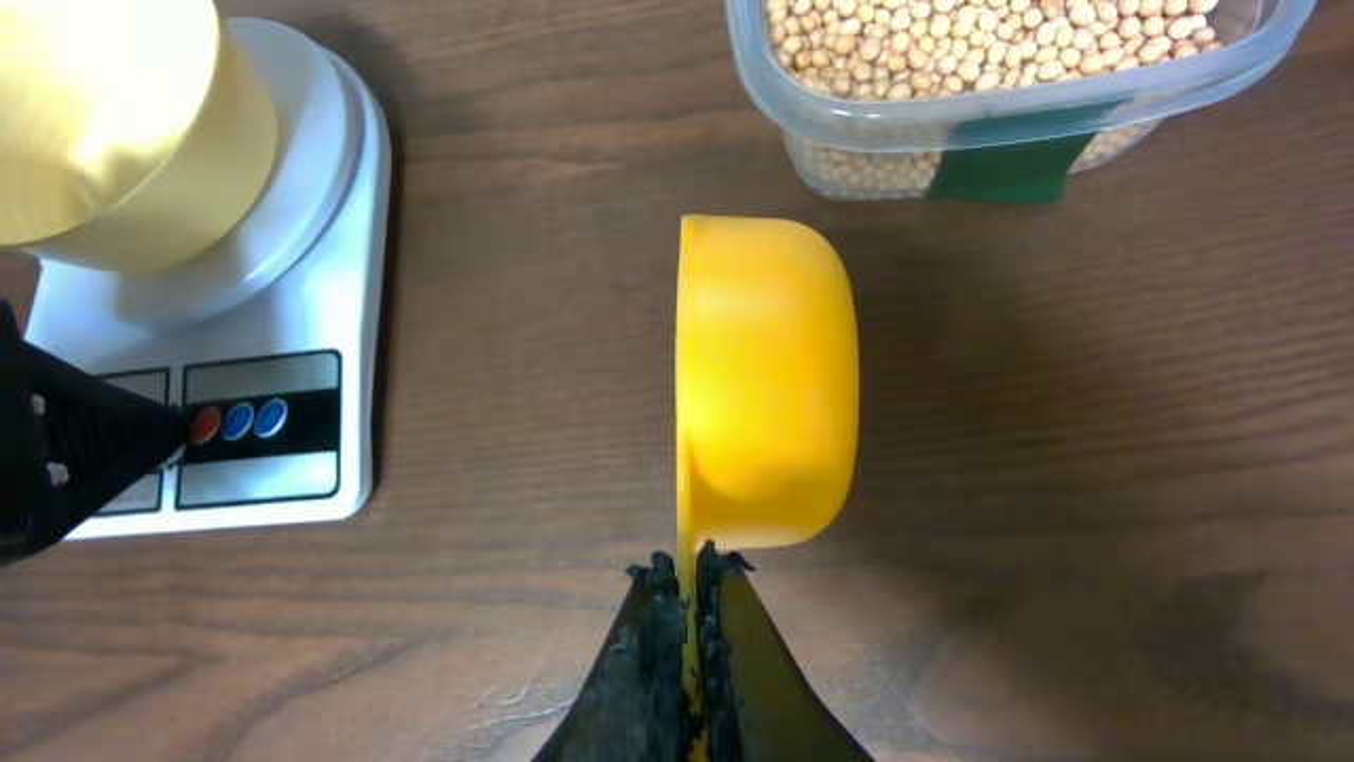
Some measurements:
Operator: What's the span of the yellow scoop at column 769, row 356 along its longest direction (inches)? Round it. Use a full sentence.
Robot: Measured end to end, the yellow scoop at column 769, row 356 is approximately 2 in.
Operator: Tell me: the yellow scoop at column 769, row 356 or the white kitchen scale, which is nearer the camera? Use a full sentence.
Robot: Comparing how far the yellow scoop at column 769, row 356 and the white kitchen scale are from the camera, the nearer is the yellow scoop.
